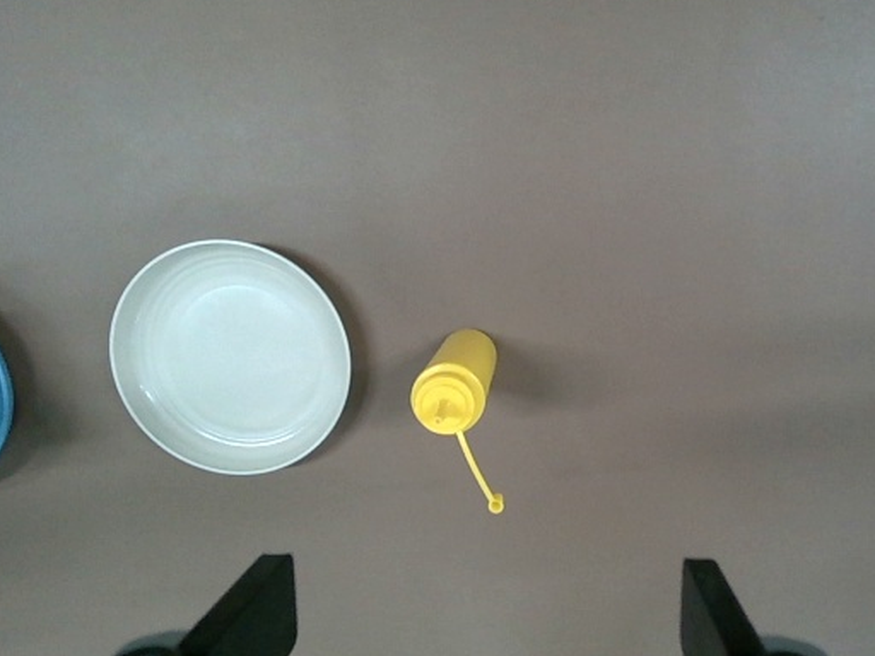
To centre the cream-white plate located at column 228, row 347 in the next shot, should the wrist yaw left or right?
Answer: left
Which side edge of the image is the cream-white plate located at column 228, row 347 close to, left or right?
Answer: left
